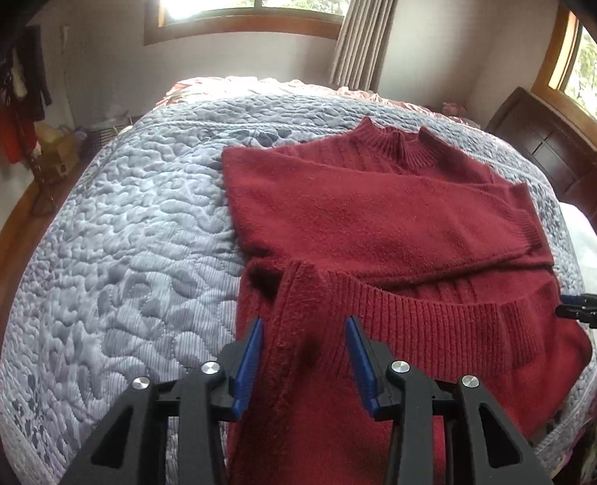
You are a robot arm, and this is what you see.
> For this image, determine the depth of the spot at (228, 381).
2.8 inches.
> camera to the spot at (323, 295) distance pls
5.8 inches.
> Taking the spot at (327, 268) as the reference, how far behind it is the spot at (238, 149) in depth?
3.0 inches.
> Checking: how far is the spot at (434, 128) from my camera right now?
14.3 inches.
